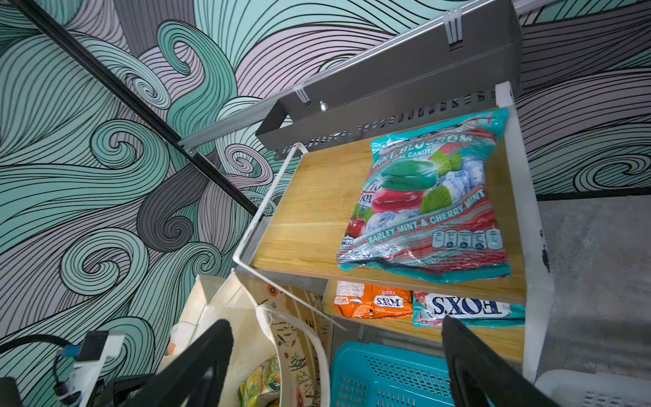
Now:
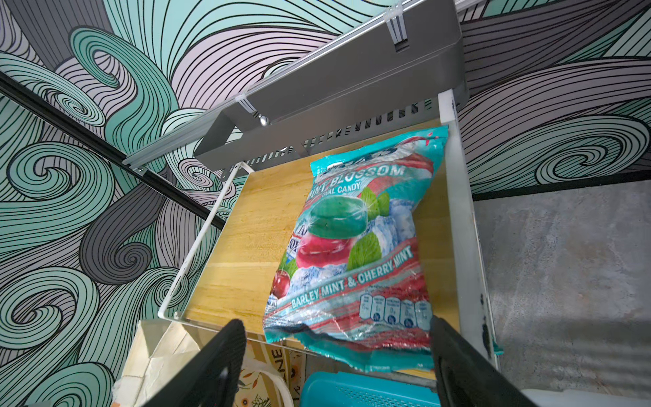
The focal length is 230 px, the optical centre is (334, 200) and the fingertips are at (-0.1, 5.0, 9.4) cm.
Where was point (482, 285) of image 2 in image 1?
[541, 225]
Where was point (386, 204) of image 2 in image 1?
[458, 162]
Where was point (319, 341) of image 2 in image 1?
[393, 268]
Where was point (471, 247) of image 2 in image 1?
[530, 199]
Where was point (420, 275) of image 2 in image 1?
[491, 210]
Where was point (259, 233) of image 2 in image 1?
[318, 200]
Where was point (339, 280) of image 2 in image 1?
[413, 221]
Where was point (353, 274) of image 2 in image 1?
[426, 217]
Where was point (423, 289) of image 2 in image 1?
[493, 220]
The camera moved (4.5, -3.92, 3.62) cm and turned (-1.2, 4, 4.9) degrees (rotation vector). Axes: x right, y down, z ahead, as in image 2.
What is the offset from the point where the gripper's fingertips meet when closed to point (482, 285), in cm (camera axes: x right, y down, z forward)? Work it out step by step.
Same point in image 1: (541, 225)
Lens distortion: small
With the camera's turn undone = (541, 225) rotated by (1.2, -4, -4.9) degrees = (514, 203)
Disparity in y = 203 - 285 = -82 px
Pixels from centre = 203 - 200 = 3 px
Depth = (focal length · move down - pixels from centre · move ahead) / disparity = (230 · (-3.92) - 3 · 3.62) / (-82) = (-901.6 - 10.86) / (-82) = -912.46 / (-82) = 11.1 cm
Right of the camera ≈ 7.1 cm
Down from the camera ≈ 3.9 cm
From the fingertips = (right, down, depth) - fingertips = (7.1, 3.9, 11.1) - (-0.1, 5.0, 9.4) = (7.2, -1.1, 1.7) cm
If I closed now, would that point be between the fingertips? no
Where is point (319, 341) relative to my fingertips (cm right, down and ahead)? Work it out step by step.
Same point in image 1: (393, 268)
Lens distortion: small
With the camera's turn undone = (393, 268) rotated by (1.2, -4, -4.9) degrees = (381, 257)
Disparity in y = 257 - 341 = -84 px
Pixels from centre = 257 - 200 = 57 px
Depth = (focal length · move down - pixels from centre · move ahead) / disparity = (230 · (-3.92) - 57 · 3.62) / (-84) = (-901.6 - 206.34) / (-84) = -1107.94 / (-84) = 13.2 cm
Right of the camera ≈ -0.9 cm
Down from the camera ≈ 7.6 cm
From the fingertips = (right, down, depth) - fingertips = (-0.9, 7.6, 13.2) - (-0.1, 5.0, 9.4) = (-0.8, 2.6, 3.8) cm
If I closed now, would that point be between the fingertips? no
